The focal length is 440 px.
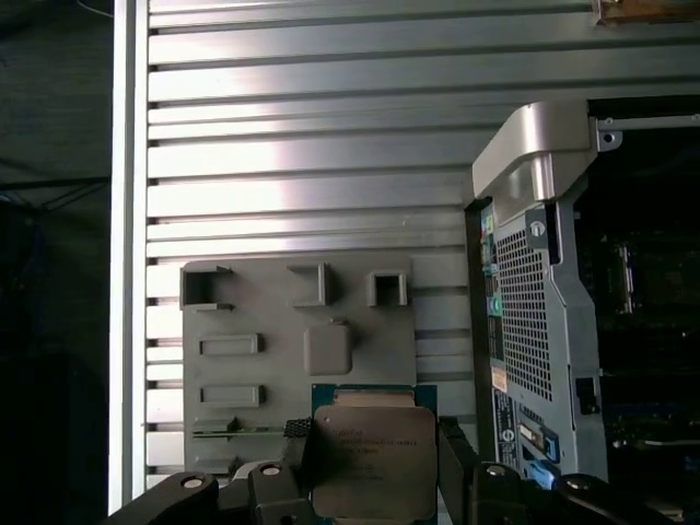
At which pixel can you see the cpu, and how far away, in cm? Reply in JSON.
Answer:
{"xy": [372, 461], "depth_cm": 14.9}

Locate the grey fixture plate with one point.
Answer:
[296, 329]

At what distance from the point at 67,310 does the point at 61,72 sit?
75.4 centimetres

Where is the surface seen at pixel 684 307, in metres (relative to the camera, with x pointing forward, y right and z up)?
(0.379, 0.297, -0.036)

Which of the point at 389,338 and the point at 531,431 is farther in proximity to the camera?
the point at 389,338

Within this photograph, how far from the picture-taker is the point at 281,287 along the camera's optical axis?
411mm

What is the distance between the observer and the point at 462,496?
0.370ft

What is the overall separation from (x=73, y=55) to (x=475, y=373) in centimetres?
158.7

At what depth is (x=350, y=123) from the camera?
430 millimetres

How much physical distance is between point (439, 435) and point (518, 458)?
0.916 feet

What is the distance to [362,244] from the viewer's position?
418 millimetres

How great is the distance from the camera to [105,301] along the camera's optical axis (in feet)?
4.133

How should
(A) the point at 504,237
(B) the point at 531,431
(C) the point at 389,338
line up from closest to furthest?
1. (B) the point at 531,431
2. (A) the point at 504,237
3. (C) the point at 389,338

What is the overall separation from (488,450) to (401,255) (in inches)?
7.47

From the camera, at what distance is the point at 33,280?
1.272m

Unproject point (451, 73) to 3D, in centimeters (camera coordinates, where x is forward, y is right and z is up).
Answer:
(43.0, 10.3, 19.2)

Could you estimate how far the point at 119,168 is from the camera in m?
0.433

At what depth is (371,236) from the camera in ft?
1.373

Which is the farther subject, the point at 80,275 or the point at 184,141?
the point at 80,275
